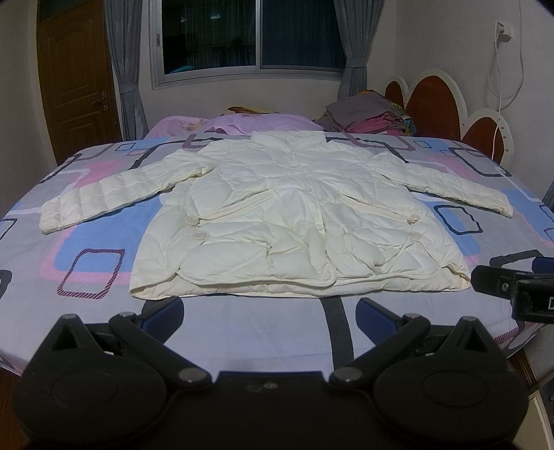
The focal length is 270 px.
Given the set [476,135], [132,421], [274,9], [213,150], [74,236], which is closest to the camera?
[132,421]

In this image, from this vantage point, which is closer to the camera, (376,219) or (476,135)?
(376,219)

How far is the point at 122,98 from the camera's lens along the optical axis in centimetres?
169.3

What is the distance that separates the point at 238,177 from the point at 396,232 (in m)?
0.35

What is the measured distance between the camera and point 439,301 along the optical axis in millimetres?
316

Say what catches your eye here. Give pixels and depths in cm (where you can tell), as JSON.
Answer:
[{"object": "pink pillow", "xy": [242, 122]}, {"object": "puffy white jacket", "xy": [295, 220], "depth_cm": 40.8}, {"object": "dark window", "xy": [249, 32]}, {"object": "big bed", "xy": [242, 336], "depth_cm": 28.0}, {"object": "brown door", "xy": [79, 78], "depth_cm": 153.6}]

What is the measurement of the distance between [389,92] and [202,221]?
7.334 feet

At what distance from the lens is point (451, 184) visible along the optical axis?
0.60 metres

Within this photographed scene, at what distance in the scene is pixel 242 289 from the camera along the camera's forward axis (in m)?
0.32

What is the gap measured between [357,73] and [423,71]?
0.63m

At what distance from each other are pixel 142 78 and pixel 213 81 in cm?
62.1

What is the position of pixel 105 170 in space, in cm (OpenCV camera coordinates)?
(-50.4, -16.5, 64.6)

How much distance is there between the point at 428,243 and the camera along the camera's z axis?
0.38 meters

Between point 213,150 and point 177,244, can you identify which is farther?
point 213,150

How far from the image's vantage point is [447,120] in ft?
4.47

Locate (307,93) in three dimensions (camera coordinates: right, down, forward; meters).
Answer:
(0.264, -1.139, 2.070)

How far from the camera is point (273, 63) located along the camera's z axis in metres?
1.94

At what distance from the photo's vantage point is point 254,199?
47.3 centimetres
